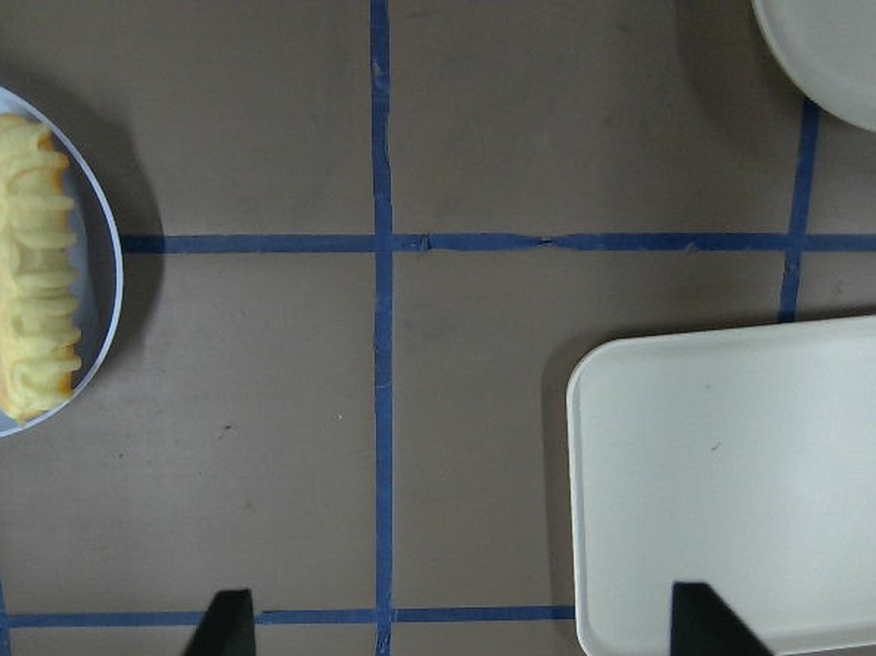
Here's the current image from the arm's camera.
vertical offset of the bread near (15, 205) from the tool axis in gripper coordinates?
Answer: up by 4.3 inches
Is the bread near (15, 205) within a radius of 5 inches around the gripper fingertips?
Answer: no
